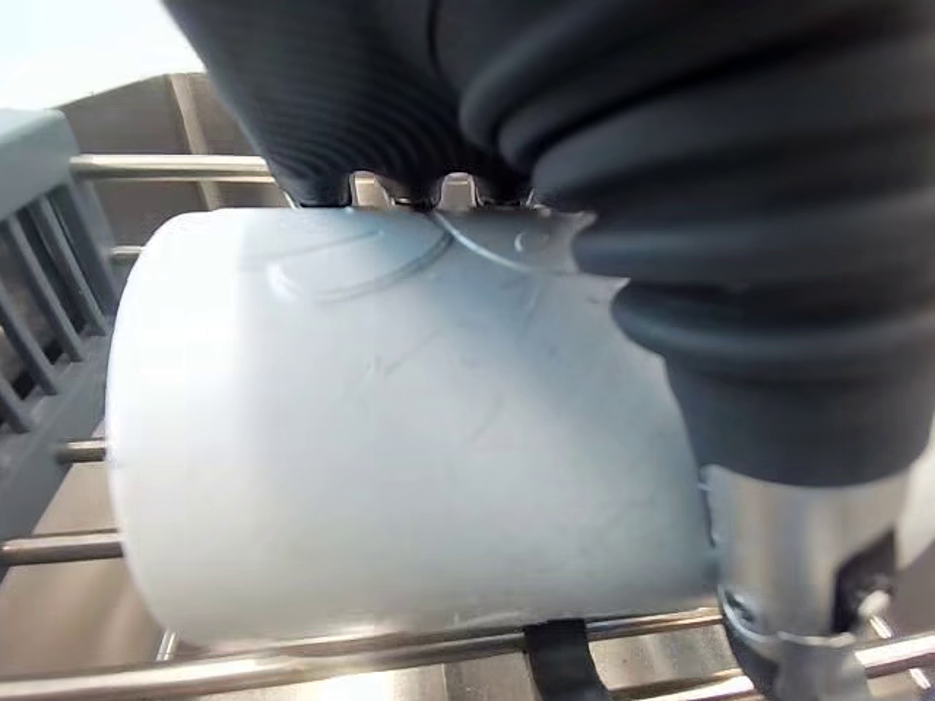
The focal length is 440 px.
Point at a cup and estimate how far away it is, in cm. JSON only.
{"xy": [393, 437], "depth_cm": 6.9}
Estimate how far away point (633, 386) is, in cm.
7.2
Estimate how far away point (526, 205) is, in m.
0.088
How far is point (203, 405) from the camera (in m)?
0.067
